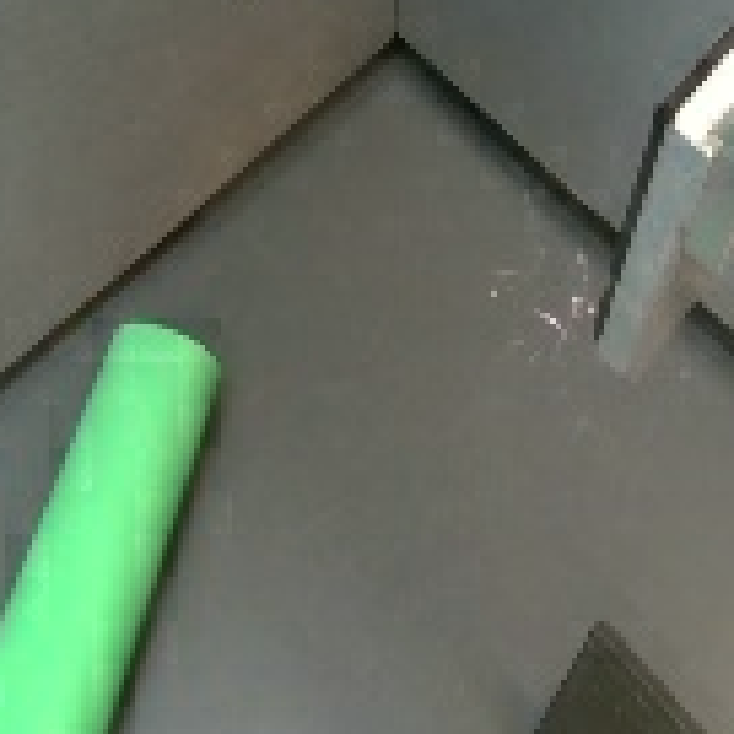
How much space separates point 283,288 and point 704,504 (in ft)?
0.57

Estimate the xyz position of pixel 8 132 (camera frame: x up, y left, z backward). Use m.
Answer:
(0.067, 0.137, -0.318)

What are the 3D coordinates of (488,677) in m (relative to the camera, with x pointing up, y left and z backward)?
(-0.076, -0.040, -0.283)

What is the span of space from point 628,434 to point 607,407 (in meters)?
0.01

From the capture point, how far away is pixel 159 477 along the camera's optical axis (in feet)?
0.94

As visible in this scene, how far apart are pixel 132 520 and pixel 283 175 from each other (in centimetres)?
14.6

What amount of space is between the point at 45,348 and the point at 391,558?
0.497 feet

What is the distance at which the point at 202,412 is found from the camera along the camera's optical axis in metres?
0.30

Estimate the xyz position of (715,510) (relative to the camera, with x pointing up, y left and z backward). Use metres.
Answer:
(-0.039, -0.126, -0.307)

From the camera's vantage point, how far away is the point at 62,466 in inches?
11.53

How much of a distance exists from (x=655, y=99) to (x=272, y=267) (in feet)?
0.55

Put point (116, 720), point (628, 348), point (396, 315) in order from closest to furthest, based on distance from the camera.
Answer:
point (628, 348) < point (116, 720) < point (396, 315)

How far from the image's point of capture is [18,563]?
0.987ft

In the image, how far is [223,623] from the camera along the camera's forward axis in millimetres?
291

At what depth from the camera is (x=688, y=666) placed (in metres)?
0.28

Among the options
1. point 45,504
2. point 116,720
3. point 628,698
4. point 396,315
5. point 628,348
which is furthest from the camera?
point 396,315

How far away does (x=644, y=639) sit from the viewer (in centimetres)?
28.8

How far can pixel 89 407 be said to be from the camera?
298 mm

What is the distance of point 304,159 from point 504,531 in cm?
15.7

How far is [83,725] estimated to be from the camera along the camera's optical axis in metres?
0.26

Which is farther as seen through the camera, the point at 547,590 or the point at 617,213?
the point at 617,213

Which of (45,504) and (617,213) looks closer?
(45,504)

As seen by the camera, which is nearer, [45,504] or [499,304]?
[45,504]
